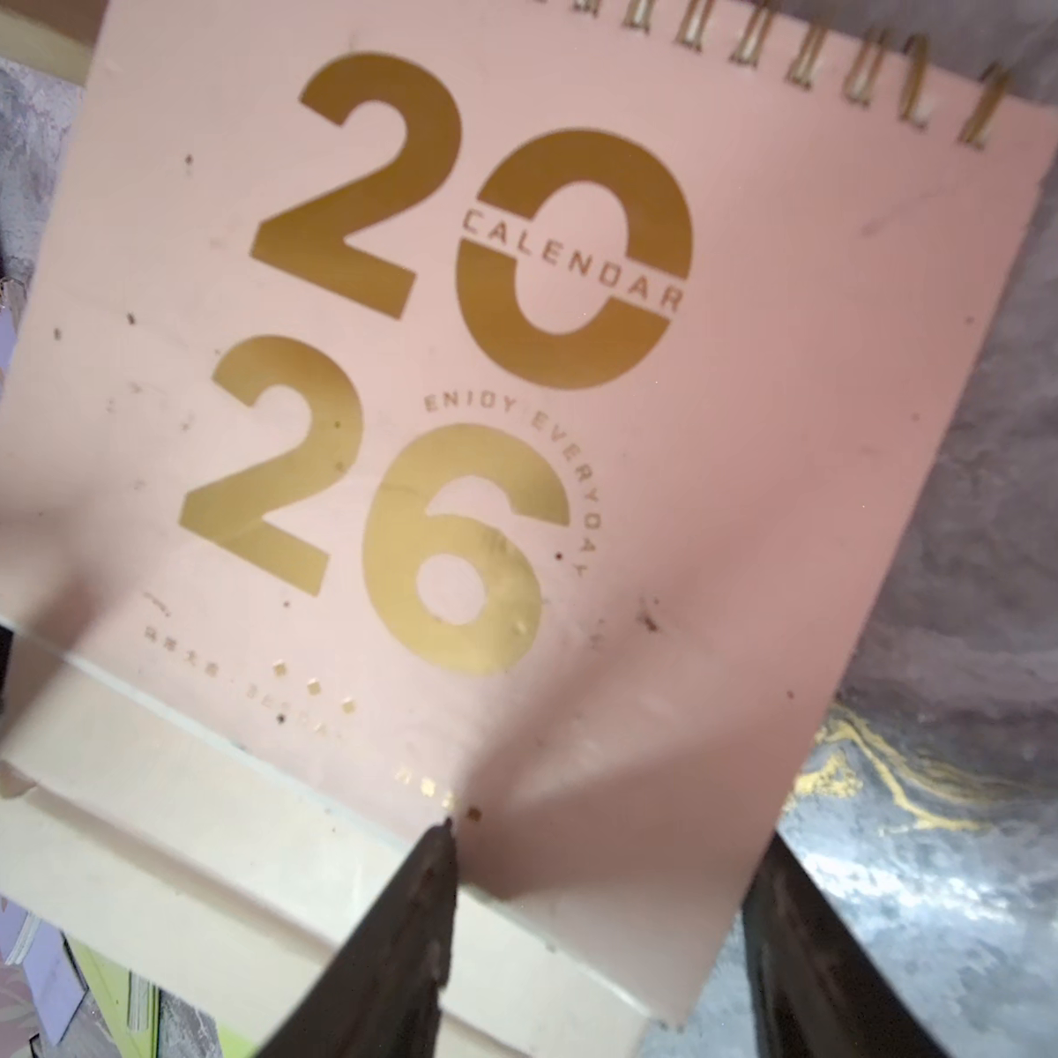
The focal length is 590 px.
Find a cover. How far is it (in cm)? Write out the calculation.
Position in the image: (475, 367)
Endpoints: (49, 225), (884, 574)
Size in pixels = sqrt((884 - 49)^2 + (574 - 225)^2) = 905 px
True size ≈ 14.5 cm
Depth = focal length * true size / size in pixels = 590 * 14.5 / 905 = 9.5 cm
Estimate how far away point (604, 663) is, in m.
0.09
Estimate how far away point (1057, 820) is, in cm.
9.8
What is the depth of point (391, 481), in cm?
9.4
